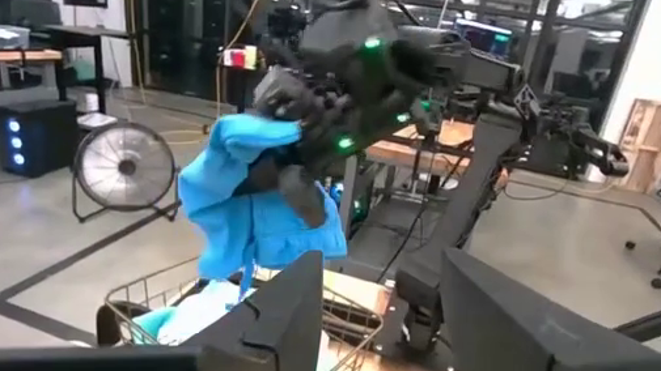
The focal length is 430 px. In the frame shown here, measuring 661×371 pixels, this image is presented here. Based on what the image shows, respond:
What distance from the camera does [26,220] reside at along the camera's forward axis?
8.603ft

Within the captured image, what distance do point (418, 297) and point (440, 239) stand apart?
9.0 centimetres

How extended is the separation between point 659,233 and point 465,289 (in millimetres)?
4701

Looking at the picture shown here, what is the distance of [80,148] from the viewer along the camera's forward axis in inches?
103.50

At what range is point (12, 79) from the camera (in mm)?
3252

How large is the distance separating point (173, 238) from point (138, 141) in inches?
26.37

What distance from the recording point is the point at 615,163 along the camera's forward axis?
5.084 feet

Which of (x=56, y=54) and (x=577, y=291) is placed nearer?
(x=577, y=291)

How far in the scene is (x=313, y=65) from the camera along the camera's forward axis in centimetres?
36.6

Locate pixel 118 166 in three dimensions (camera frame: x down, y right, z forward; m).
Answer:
(-0.118, -1.339, 2.734)

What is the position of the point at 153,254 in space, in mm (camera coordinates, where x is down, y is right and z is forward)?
(392, -1001, 2436)

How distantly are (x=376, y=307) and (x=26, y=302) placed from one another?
188.9 cm

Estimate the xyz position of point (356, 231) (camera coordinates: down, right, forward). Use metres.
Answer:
(0.292, 0.167, 2.651)

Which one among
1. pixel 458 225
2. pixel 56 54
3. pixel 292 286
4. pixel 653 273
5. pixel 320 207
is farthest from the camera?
pixel 56 54

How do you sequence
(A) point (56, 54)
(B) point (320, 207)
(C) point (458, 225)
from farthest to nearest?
1. (A) point (56, 54)
2. (C) point (458, 225)
3. (B) point (320, 207)

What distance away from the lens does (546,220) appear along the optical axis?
3690 mm

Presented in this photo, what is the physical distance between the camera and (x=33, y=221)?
2617 mm

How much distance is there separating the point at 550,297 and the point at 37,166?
3647mm

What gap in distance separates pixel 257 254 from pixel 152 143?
2.62 meters

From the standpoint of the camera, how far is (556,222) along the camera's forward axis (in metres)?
3.65

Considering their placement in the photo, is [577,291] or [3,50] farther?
[3,50]

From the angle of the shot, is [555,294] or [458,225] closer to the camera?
[458,225]

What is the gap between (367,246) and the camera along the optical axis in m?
2.52
